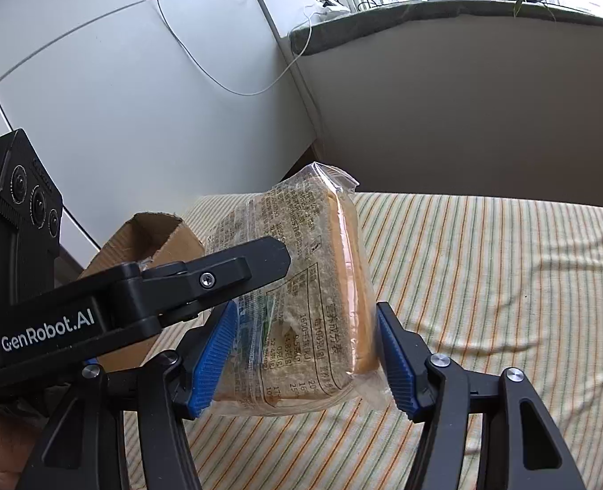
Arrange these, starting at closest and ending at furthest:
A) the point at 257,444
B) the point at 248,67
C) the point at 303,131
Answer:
1. the point at 257,444
2. the point at 248,67
3. the point at 303,131

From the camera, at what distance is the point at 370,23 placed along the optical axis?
1.423 ft

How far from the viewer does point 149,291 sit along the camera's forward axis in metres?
0.064

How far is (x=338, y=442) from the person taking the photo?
13.7 centimetres

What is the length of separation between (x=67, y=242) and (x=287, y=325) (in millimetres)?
362

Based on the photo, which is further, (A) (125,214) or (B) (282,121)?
(B) (282,121)

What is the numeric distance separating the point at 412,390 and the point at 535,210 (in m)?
0.231

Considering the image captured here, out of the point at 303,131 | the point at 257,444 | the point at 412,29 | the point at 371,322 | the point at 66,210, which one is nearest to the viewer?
the point at 371,322

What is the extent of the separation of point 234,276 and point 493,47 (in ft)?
2.032

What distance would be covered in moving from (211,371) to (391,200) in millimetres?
238

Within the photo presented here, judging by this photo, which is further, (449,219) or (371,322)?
(449,219)

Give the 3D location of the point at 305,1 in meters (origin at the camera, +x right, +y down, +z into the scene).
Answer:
(0.014, -0.763, 0.608)

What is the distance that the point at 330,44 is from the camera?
513 mm

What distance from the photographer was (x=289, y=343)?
0.104 meters

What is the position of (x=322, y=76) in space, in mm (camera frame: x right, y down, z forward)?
(53, -421, 592)

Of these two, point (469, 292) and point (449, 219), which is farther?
point (449, 219)

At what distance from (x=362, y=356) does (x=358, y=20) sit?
2.092 feet

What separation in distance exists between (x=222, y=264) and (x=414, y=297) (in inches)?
6.15

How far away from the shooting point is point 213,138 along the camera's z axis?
47.9 centimetres

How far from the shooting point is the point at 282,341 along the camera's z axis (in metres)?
0.106

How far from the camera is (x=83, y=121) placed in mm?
271

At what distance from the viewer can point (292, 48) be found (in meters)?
0.556

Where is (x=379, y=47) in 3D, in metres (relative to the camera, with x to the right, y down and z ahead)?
(0.173, -0.429, 0.467)
